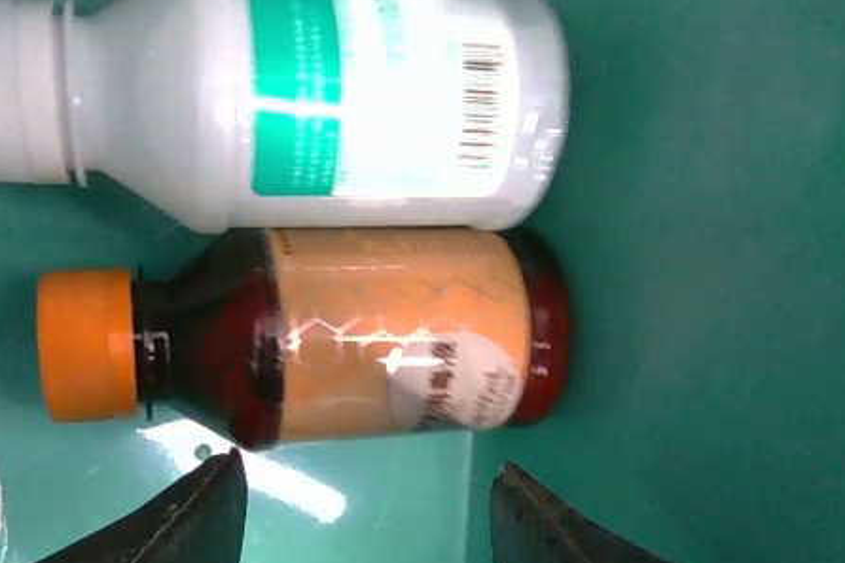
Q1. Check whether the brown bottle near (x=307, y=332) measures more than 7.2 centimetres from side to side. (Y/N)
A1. N

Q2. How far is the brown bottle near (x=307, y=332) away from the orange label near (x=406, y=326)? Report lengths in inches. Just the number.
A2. 0.8

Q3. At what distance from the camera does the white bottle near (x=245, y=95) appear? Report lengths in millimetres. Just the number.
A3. 120

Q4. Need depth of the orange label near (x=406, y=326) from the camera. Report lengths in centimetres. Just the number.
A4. 14.2

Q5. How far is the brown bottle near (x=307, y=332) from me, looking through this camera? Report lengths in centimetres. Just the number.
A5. 13.6

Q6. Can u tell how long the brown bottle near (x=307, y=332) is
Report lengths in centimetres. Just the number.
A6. 10.3

